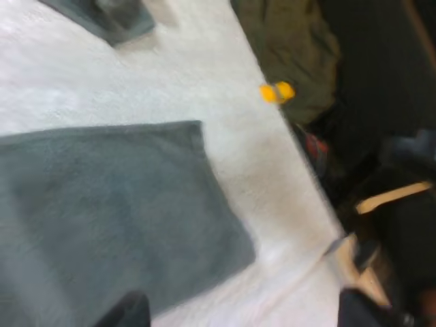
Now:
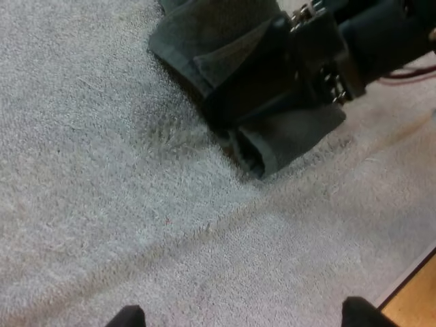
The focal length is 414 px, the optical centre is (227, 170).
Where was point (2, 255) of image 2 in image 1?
out of view
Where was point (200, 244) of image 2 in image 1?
out of view
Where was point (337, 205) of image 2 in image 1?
out of view
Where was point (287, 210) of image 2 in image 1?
out of view
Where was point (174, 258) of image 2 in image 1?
out of view
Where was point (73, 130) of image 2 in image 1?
out of view
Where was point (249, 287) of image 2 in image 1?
out of view
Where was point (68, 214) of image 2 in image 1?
out of view
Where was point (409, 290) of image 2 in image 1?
out of view
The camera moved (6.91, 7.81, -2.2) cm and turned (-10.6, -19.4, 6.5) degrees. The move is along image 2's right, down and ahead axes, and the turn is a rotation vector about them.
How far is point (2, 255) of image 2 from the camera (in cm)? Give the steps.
In image 1: out of view, so can't triangulate
Depth by eye ≈ 24.5 cm
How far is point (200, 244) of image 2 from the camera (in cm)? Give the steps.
In image 1: out of view, so can't triangulate
Depth by eye ≈ 30.8 cm
